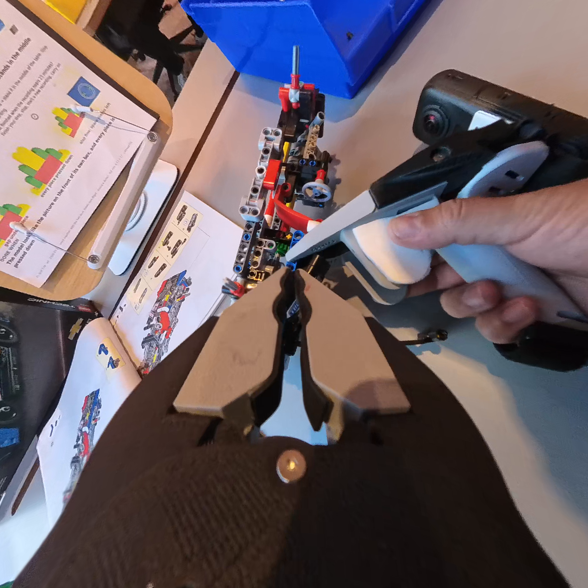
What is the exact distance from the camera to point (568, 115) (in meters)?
0.140

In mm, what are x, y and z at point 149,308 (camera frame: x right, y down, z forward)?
(-217, 21, 371)

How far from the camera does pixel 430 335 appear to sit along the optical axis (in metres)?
0.187

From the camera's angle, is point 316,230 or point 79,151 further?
point 79,151

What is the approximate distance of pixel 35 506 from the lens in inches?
15.85

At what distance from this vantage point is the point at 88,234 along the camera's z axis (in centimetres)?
34.8

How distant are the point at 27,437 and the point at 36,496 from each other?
0.340ft

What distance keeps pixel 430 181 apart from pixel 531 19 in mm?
234

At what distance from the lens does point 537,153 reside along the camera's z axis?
12.8cm

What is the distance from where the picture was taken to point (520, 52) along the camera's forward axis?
0.210 metres

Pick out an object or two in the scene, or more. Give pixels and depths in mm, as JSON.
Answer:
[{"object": "blue bin", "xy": [302, 38], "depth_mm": 242}, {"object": "open instruction booklet", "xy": [190, 270], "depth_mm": 351}, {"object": "pale table", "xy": [532, 461], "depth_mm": 150}, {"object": "black box", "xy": [32, 350], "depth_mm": 401}, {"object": "grey steering wheel", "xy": [316, 192], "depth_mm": 187}, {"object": "wooden stand", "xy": [160, 105], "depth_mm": 364}]

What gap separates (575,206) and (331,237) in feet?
0.342

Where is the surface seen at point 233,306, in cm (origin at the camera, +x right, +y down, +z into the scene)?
(-2.5, 0.5, 10.1)

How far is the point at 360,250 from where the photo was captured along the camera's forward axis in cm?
14.8

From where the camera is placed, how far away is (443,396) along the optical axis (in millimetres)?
67

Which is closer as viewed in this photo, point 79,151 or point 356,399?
point 356,399

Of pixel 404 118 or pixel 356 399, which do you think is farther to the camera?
pixel 404 118
